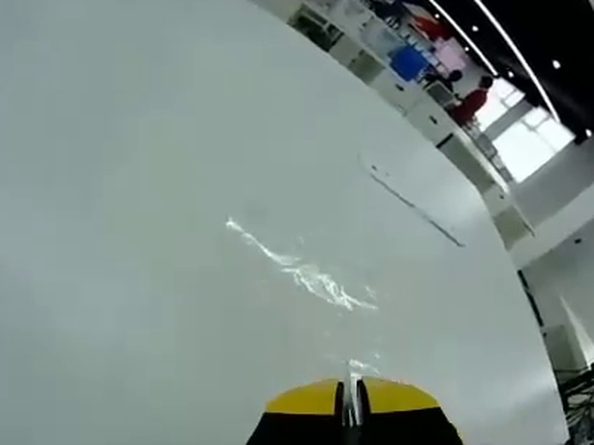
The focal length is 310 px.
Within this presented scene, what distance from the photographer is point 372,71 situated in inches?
91.01

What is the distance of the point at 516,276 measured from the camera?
83.6cm

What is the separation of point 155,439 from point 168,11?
61.7 centimetres

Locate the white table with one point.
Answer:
(75, 176)

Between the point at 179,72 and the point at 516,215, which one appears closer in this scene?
the point at 179,72

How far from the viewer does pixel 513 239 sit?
11.700 feet

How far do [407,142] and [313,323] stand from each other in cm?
71.5

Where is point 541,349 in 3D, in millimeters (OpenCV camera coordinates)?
(663, 355, 613)

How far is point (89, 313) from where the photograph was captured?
150 mm

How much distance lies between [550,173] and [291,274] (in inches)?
209.66

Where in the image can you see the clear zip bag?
(302, 276)

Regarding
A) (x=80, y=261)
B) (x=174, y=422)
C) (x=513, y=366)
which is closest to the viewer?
(x=174, y=422)

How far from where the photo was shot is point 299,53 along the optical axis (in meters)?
0.736

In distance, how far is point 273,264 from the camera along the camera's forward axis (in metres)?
0.264

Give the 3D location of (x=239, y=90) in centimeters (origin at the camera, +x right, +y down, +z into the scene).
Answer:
(-8.6, -18.6, 41.3)

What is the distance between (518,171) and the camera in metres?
4.393

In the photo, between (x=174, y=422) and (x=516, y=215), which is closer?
(x=174, y=422)

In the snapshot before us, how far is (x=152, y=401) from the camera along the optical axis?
143 millimetres

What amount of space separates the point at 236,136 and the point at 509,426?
56.1 cm
